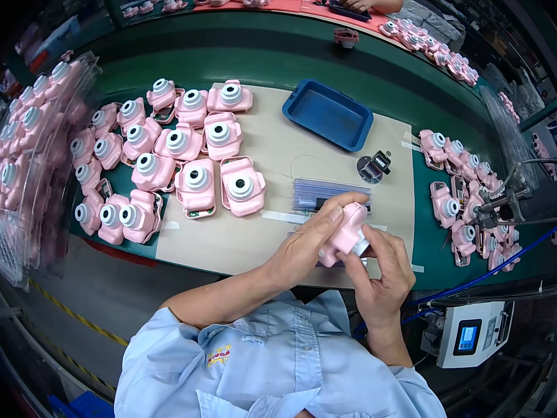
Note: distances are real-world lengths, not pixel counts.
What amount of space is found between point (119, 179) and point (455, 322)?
2.895 ft

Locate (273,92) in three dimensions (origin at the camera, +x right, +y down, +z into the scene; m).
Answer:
(-0.012, -0.228, 0.377)

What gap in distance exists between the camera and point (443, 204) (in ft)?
1.10

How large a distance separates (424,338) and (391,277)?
2.163 ft

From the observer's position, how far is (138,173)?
0.962 ft

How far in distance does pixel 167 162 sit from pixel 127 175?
0.315 feet

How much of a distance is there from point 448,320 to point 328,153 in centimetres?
58.2

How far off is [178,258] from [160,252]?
3.3cm

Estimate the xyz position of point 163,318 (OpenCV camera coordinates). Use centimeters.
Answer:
(-16.1, 14.9, 23.7)

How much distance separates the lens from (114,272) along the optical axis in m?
0.88

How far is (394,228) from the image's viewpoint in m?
0.34

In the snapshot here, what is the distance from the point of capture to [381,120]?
1.286 feet

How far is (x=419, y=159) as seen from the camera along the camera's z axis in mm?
386

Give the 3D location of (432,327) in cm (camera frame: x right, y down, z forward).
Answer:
(54.4, 42.0, 52.5)

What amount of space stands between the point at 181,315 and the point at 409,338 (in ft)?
2.44

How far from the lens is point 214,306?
0.803 feet

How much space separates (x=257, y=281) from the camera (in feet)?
0.73

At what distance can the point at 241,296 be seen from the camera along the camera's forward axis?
0.761ft
